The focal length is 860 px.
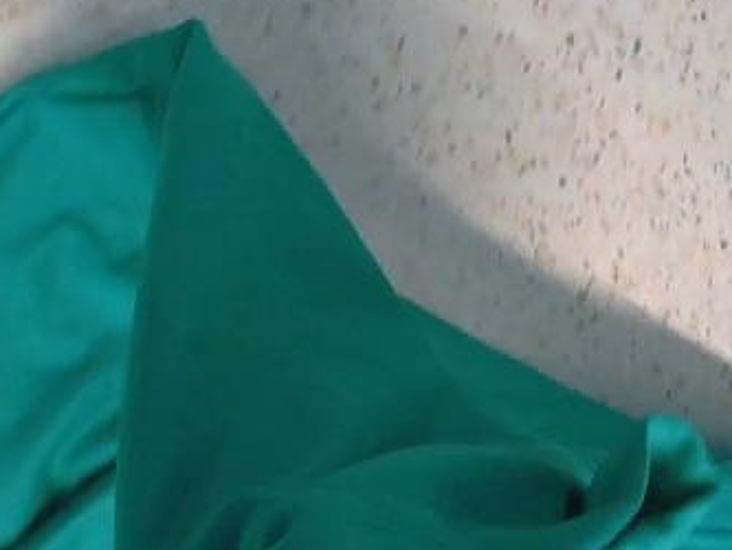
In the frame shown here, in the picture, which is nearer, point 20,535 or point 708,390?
point 20,535

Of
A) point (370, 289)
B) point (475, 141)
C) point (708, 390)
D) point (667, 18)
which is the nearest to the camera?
point (370, 289)

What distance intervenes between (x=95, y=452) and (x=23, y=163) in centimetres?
8.0

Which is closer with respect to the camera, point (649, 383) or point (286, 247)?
point (286, 247)

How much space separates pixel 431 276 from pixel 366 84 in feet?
0.203

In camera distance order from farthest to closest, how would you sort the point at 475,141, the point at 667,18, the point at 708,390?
the point at 708,390, the point at 667,18, the point at 475,141

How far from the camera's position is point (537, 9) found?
10.95 inches

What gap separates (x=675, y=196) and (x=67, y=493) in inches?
8.80

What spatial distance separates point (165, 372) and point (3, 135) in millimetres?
92

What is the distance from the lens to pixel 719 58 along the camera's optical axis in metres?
0.312

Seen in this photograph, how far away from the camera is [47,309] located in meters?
0.218

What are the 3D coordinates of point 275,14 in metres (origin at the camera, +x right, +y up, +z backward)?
(-0.026, 0.073, -0.241)

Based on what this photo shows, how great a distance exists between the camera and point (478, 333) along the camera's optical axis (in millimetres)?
280

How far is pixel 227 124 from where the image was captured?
215 millimetres

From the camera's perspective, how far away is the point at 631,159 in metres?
0.300

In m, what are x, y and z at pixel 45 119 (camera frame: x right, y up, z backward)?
(-0.082, 0.040, -0.212)

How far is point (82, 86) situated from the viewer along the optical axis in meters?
0.214

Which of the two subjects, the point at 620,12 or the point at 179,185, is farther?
the point at 620,12

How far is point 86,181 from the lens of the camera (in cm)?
21.9

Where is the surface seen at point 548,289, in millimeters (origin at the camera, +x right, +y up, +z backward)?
(59, -5, -290)

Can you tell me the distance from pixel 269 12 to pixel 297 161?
4.7 centimetres

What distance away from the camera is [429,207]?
26.8 cm

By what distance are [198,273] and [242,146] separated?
47 mm
